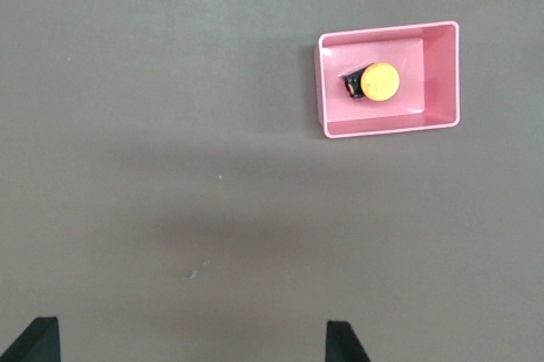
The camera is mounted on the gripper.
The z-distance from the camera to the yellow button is 0.46 m.
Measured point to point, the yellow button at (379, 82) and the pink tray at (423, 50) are 0.11 m apart.
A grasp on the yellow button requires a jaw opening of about 0.04 m.
